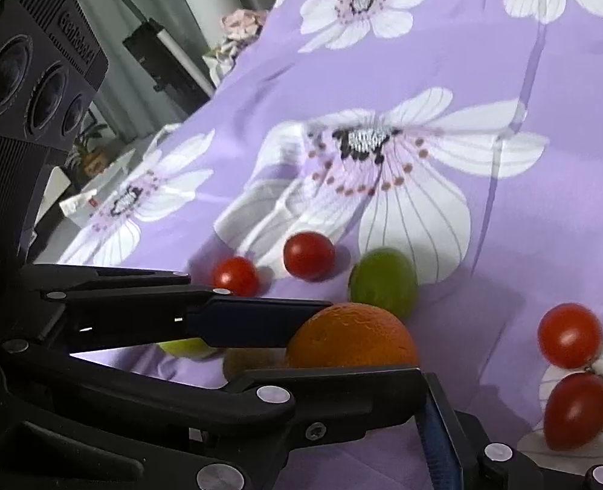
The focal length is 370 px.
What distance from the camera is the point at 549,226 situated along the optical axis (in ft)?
0.540

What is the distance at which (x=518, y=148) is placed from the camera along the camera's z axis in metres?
0.187

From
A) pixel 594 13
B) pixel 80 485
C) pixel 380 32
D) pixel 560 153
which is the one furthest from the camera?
pixel 380 32

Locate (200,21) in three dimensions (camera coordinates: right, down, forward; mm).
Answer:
(-355, -747, 1052)

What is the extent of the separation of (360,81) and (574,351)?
1.221ft

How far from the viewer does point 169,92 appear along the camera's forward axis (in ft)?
4.445

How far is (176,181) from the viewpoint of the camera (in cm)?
39.5

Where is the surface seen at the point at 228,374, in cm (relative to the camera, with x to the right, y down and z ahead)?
(-3.7, 6.2, 17.2)

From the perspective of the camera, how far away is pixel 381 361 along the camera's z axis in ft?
0.324

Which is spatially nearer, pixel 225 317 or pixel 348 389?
pixel 348 389

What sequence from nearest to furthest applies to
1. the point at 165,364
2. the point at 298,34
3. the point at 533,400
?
the point at 533,400
the point at 165,364
the point at 298,34

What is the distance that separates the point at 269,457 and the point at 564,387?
0.361 feet

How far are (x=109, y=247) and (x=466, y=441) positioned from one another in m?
0.385

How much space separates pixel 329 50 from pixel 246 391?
565 mm

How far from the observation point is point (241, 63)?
0.641 metres

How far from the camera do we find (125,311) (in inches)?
4.43

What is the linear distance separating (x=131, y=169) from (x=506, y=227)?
93.9 centimetres

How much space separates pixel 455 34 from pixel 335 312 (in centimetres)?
47.1

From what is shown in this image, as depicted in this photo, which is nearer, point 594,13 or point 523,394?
point 523,394

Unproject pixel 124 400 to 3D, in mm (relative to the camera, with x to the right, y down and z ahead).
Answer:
(-33, 27, 58)

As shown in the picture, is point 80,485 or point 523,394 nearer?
point 80,485

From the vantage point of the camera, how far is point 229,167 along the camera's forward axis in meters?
0.364

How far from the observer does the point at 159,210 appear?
36.4cm
